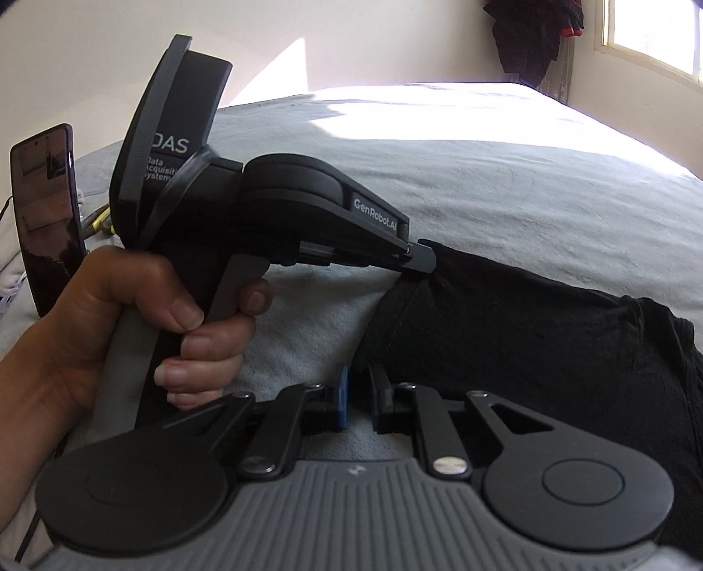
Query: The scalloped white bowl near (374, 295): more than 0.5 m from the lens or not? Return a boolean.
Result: no scalloped white bowl visible
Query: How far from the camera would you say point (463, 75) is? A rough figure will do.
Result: 1.62 m
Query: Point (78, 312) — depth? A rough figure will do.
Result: 0.10 m
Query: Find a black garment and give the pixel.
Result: (527, 333)
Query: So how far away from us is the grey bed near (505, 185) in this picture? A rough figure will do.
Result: 0.33 m
